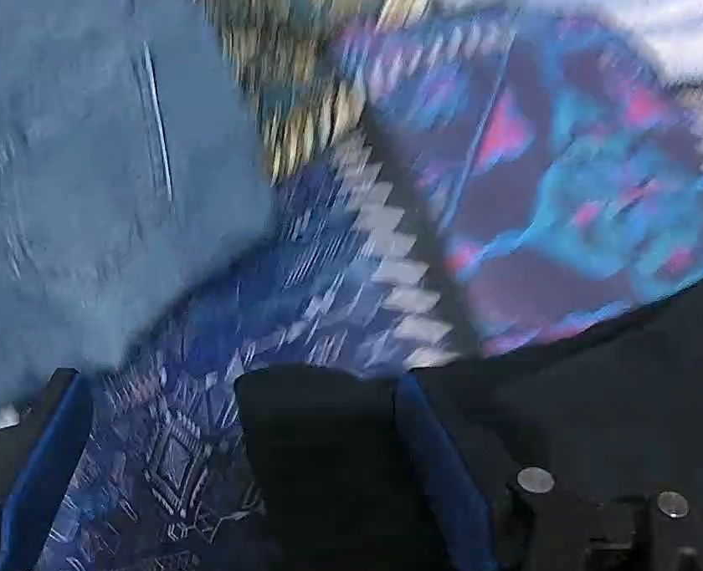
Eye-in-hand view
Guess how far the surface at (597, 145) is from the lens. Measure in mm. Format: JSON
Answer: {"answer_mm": 202}
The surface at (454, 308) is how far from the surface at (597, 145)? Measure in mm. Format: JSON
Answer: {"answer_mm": 107}
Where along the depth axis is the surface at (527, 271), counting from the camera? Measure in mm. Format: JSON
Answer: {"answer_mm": 173}
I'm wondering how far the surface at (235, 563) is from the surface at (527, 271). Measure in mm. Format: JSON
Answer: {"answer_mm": 134}
